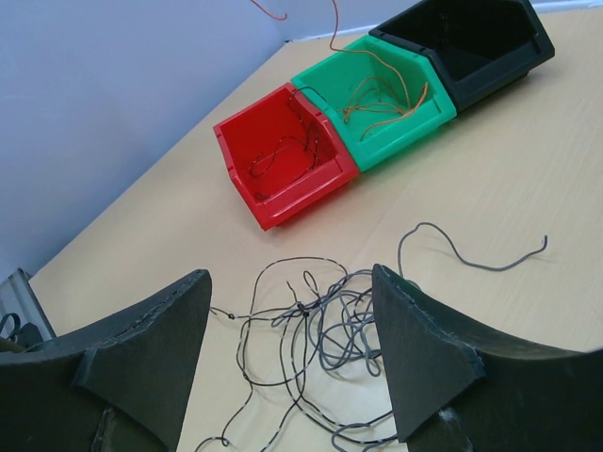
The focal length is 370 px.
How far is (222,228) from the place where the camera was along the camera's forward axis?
477 millimetres

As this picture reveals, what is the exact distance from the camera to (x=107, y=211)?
0.658 m

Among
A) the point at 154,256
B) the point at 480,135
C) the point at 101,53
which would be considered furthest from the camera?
the point at 101,53

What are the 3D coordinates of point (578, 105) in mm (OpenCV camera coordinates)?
(272, -121, 363)

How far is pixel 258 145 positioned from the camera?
0.519m

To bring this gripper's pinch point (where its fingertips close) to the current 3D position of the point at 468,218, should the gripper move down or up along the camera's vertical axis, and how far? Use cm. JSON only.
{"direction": "up", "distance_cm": 2.8}

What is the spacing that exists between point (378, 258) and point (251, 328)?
0.446ft

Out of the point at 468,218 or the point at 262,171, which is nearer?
the point at 468,218

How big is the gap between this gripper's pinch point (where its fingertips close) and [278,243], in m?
0.265

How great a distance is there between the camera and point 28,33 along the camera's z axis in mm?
566

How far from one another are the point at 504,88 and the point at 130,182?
64.9 cm

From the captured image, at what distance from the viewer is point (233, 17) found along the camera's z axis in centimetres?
77.8

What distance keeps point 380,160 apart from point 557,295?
207mm

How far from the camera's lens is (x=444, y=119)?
39.2 centimetres

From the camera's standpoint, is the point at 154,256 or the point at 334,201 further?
the point at 154,256

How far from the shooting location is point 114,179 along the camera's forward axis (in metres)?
0.705

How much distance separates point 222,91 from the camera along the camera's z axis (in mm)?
808

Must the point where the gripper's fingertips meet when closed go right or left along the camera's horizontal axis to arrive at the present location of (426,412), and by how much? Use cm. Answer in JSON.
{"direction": "right", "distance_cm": 3.3}

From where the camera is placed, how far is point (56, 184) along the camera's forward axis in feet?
2.108

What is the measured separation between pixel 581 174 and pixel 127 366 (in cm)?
36.6

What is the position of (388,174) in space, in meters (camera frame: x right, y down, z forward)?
(0.094, -0.060, 0.413)

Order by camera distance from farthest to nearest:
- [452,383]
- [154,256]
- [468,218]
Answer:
[154,256] > [468,218] > [452,383]

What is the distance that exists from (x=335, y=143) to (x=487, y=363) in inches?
13.67

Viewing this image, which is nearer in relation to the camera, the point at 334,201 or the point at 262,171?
the point at 334,201

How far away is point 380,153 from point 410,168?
41 millimetres

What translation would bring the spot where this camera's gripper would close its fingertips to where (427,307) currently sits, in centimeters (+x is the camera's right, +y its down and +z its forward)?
(3.8, 0.2, -5.1)

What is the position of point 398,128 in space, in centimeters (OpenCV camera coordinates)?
(9.9, -10.5, 38.9)
